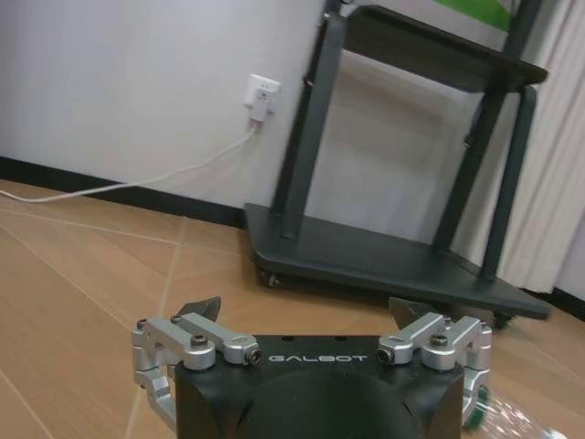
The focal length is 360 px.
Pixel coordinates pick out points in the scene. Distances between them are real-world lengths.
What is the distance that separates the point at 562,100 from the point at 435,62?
0.458 meters

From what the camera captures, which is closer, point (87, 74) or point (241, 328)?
point (241, 328)

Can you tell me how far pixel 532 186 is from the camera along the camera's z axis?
108.7 centimetres

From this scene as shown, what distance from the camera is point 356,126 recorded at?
1.086m

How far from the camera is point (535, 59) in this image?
100.2cm

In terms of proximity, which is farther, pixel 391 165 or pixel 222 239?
pixel 391 165

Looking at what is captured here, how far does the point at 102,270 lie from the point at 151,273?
8.0cm

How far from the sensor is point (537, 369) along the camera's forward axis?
69.4 centimetres

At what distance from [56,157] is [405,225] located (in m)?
1.065

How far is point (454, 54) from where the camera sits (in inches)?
31.70

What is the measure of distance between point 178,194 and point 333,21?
0.606m

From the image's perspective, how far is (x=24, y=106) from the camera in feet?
2.959

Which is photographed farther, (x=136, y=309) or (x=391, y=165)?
(x=391, y=165)

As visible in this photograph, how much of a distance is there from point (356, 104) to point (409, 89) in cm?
17.3

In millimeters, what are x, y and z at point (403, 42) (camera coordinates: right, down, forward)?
(266, -414, 816)

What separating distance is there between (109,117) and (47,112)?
14.7 cm

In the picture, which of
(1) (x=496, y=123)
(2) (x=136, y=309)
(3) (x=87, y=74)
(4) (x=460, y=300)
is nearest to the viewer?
(2) (x=136, y=309)

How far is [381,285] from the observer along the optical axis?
70.6cm

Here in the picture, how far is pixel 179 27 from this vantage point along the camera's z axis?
3.024 feet

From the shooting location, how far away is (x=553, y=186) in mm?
1100

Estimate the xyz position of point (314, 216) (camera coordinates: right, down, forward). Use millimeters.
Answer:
(86, -19, 1132)

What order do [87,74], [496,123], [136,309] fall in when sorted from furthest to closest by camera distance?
[496,123], [87,74], [136,309]

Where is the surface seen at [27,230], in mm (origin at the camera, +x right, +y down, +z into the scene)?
(-499, 16, 682)
